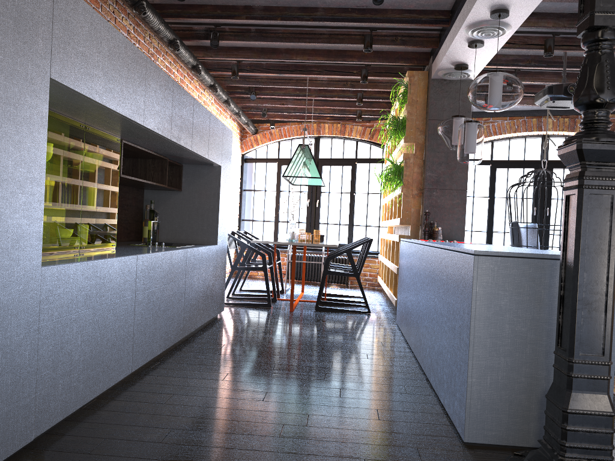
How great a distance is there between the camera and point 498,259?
7.45 feet

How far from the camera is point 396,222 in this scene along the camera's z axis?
18.6 ft

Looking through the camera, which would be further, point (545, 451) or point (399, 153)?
point (399, 153)

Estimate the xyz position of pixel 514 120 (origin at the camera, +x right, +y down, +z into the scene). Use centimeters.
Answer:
(296, -162, 761)

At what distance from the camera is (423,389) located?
10.1ft

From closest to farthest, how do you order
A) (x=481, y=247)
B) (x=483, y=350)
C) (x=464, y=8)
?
(x=483, y=350)
(x=481, y=247)
(x=464, y=8)

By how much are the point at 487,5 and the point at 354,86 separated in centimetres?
303

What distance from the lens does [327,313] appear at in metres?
5.68

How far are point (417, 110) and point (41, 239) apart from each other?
415 cm

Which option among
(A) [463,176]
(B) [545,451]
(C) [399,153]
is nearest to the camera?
(B) [545,451]

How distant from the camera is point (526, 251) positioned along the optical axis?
8.09 ft

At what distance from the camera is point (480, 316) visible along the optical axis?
228 centimetres

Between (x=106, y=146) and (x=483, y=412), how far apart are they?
2.56 metres

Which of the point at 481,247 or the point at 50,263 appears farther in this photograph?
the point at 481,247

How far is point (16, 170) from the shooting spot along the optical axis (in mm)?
1835

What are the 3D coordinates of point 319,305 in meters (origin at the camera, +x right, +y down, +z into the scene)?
(0.14, 0.83, 6.23)

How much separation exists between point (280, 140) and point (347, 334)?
5107mm

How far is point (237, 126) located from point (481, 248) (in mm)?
6679

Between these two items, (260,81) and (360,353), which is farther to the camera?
(260,81)

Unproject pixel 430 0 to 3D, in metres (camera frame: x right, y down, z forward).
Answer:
(0.97, -1.83, 4.17)

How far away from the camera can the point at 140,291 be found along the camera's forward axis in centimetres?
303

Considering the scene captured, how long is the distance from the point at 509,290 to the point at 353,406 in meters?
1.00

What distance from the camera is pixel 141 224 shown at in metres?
4.85
